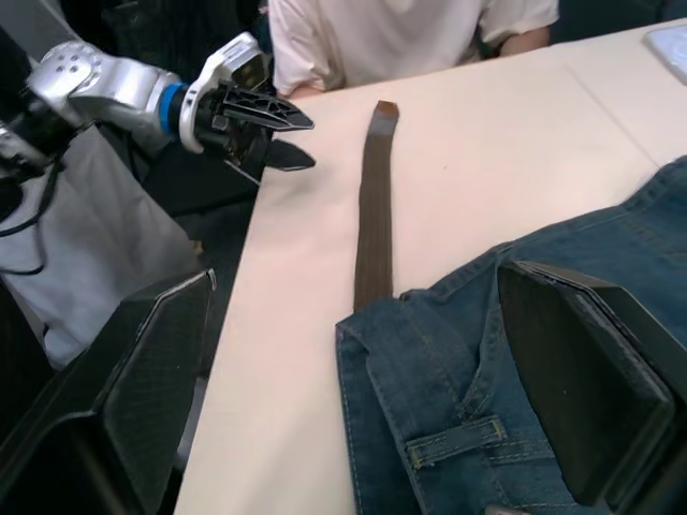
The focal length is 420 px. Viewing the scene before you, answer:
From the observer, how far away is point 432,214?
396 millimetres

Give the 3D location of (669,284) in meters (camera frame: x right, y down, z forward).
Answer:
(0.226, 0.023, 0.285)

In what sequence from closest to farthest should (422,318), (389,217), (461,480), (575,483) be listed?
(575,483)
(461,480)
(422,318)
(389,217)

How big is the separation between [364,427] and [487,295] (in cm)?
13.0

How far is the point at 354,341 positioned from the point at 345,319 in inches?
0.93

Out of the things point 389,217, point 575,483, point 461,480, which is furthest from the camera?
point 389,217

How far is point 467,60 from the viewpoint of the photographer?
2.498ft

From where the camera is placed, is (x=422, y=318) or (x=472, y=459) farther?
(x=422, y=318)

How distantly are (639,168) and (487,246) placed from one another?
16.4 cm

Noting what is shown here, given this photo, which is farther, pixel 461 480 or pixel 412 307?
pixel 412 307

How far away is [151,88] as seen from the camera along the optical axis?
36.3cm

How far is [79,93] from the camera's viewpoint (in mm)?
341

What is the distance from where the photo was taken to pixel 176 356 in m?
0.078

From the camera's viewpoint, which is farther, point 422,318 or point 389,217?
point 389,217

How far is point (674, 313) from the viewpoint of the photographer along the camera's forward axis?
267 mm

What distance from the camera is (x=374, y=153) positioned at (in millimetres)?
461

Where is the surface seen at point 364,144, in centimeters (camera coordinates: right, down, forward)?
(2.9, -12.7, 50.1)

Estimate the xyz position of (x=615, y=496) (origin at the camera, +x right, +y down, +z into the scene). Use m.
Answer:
(0.042, 0.037, 0.063)

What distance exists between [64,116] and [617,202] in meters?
0.470

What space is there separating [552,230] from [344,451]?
235 mm

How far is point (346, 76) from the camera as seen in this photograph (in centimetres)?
77.1

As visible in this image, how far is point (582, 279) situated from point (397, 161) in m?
0.401

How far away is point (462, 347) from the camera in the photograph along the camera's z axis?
0.281 metres
